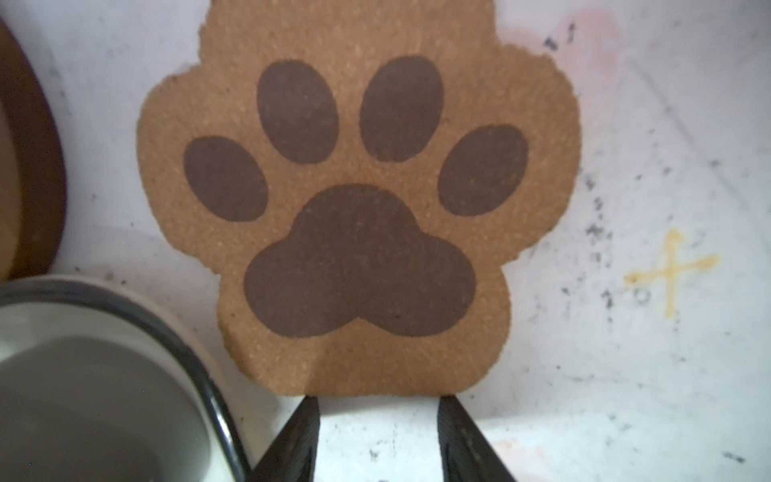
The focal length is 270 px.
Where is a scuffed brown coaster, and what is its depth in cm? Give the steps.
Pixel: (360, 154)
Edge pixels: (149, 197), (569, 197)
Span in pixels = 569 - 149 = 420 px
True span ~ 12.4 cm
Depth = focal length * true span / span in pixels = 270 * 12.4 / 420 = 8.0 cm
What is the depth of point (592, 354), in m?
0.090
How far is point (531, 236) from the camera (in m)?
0.080
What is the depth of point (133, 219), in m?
0.085
